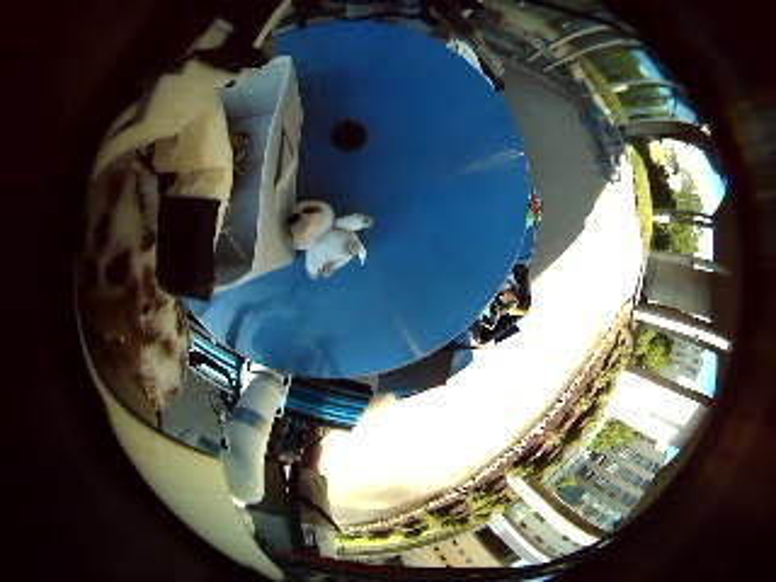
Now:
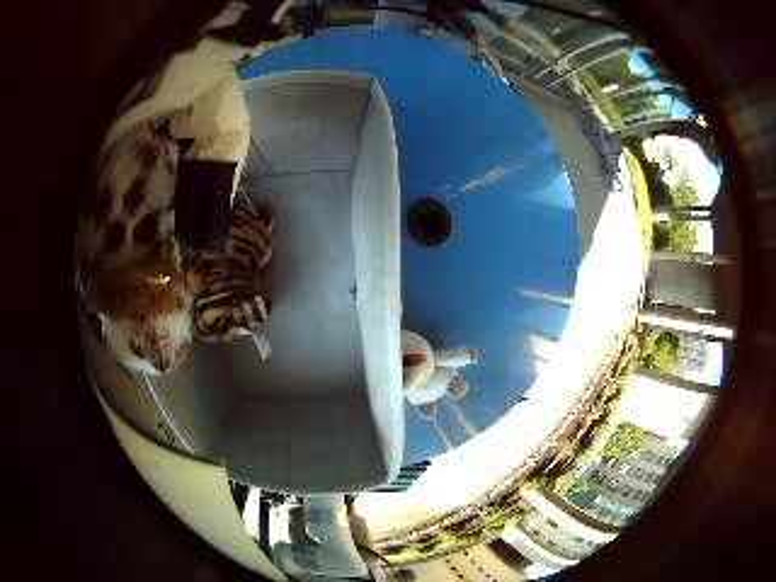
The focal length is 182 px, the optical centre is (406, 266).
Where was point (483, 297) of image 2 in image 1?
[398, 196]
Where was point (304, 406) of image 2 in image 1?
[240, 264]
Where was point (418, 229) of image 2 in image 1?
[339, 139]
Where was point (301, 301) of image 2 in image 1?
[255, 183]
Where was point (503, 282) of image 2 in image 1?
[420, 188]
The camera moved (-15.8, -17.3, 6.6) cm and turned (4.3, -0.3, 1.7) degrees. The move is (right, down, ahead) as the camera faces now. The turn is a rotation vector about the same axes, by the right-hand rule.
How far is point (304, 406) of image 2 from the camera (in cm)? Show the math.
Same point in image 1: (240, 264)
Lens distortion: too large to triangulate
Estimated depth ≈ 19.5 cm
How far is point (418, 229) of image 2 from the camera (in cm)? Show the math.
Same point in image 1: (339, 139)
Lens distortion: too large to triangulate
Estimated depth ≈ 26.0 cm
